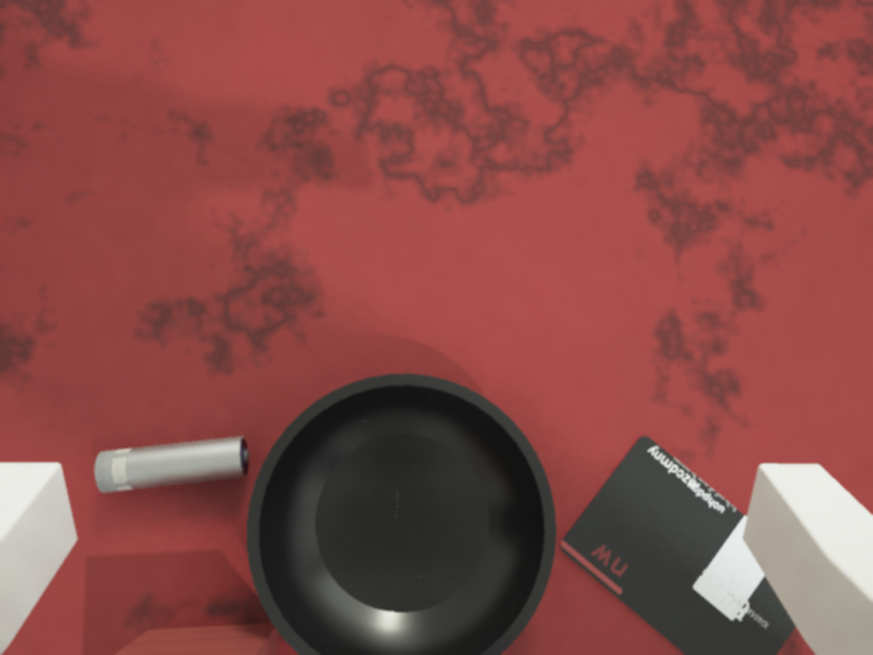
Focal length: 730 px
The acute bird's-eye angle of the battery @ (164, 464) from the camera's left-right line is 6 degrees.
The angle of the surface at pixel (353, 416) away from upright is 43 degrees.
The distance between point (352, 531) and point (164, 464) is 2.7 in.
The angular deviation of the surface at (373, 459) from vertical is 90 degrees.
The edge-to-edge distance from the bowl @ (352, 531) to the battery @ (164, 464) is 0.5 in.
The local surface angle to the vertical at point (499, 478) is 49 degrees.
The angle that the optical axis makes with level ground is 80 degrees.
